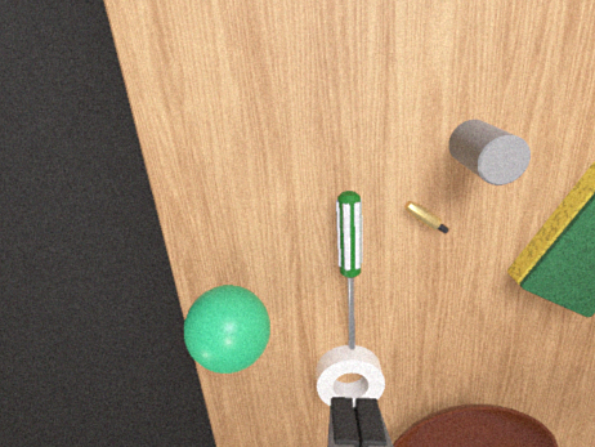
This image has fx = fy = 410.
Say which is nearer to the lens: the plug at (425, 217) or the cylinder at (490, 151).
the cylinder
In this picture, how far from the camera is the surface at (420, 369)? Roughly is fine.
roughly 380 millimetres
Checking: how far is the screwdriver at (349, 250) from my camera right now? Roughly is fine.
roughly 307 millimetres
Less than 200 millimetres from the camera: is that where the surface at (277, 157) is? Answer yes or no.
no
